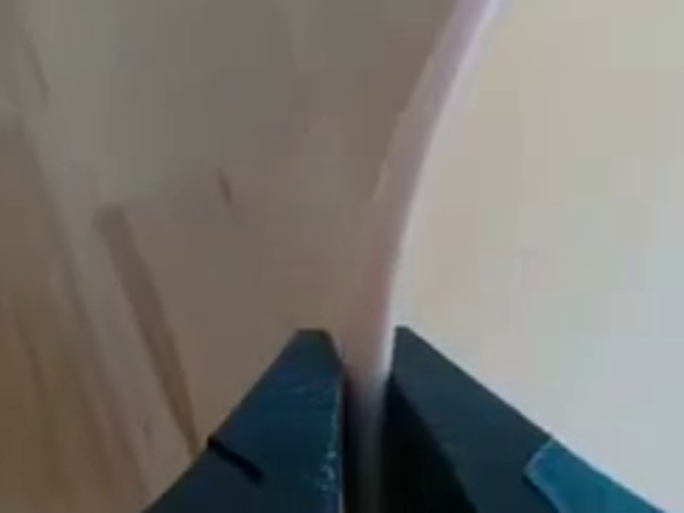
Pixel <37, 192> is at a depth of 165 millimeters.
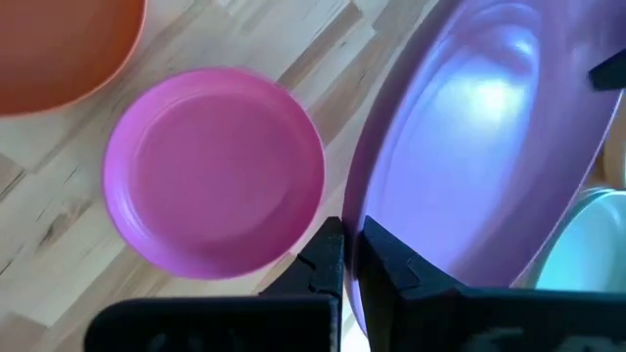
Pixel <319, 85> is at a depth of 341 millimeters.
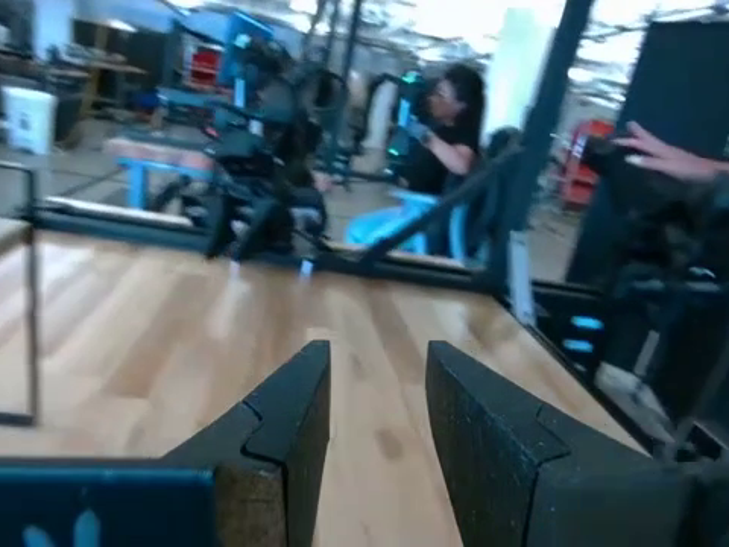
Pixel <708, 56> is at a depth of 1912 millimeters.
